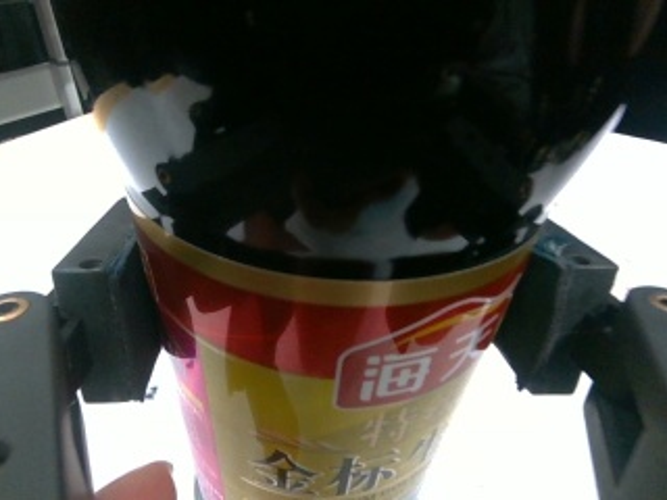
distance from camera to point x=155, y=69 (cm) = 4.6
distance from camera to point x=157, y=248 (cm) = 6.5
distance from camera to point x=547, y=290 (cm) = 8.4
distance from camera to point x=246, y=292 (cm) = 6.1
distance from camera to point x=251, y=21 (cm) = 4.3
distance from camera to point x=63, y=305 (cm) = 7.2
